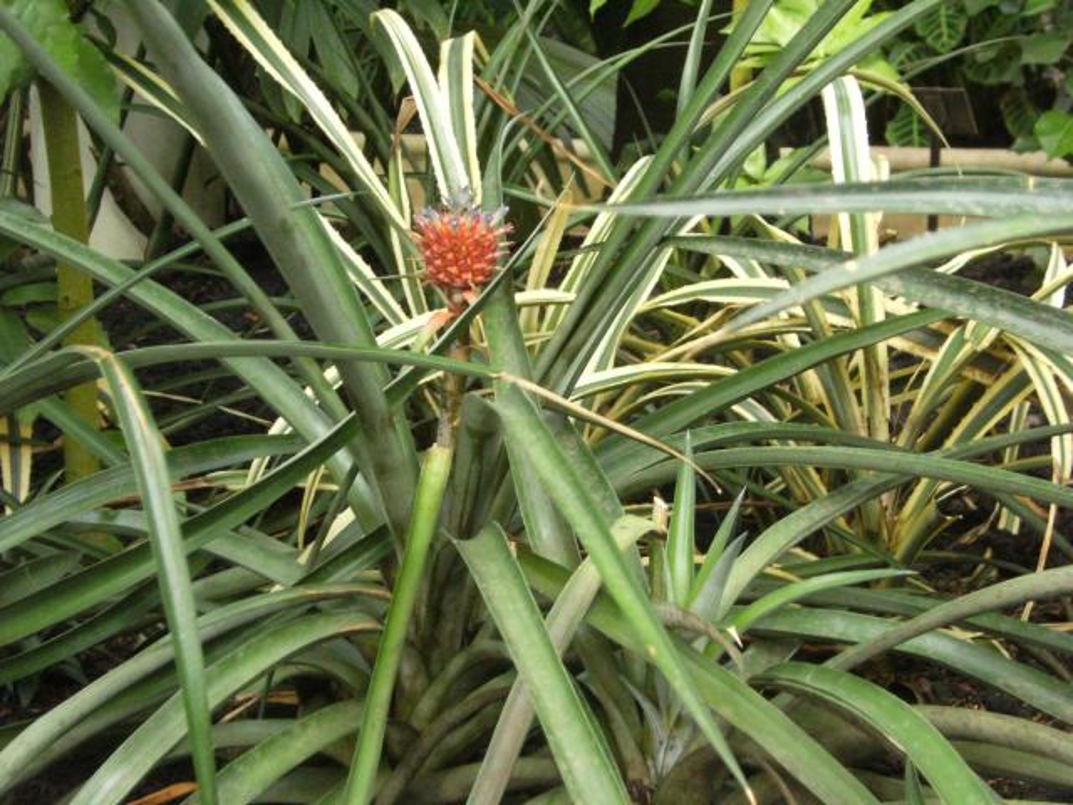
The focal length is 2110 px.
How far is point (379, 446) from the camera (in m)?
1.740
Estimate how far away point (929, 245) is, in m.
1.187
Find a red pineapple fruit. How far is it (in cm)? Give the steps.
Position in the image: (460, 247)
Edge pixels: (450, 306), (470, 205)
Span in the image = sqrt((470 - 450)^2 + (306 - 205)^2) = 103 px
Physical span ≈ 8.7 cm
Depth = focal length * physical span / span in the image = 2110 * 8.7 / 103 = 178.2 cm
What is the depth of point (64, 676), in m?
2.284
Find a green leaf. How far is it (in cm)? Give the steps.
Position in the image: (683, 532)
Edge pixels: (678, 604), (688, 433)
Span in the image = sqrt((688 - 678)^2 + (604 - 433)^2) = 171 px
Physical span ≈ 14.4 cm
Depth = focal length * physical span / span in the image = 2110 * 14.4 / 171 = 177.7 cm
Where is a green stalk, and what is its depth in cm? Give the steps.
Position in the image: (66, 272)
Edge pixels: (49, 84), (86, 473)
Span in the image = sqrt((86 - 49)^2 + (473 - 84)^2) = 391 px
Physical span ≈ 43.0 cm
Depth = focal length * physical span / span in the image = 2110 * 43.0 / 391 = 232.0 cm
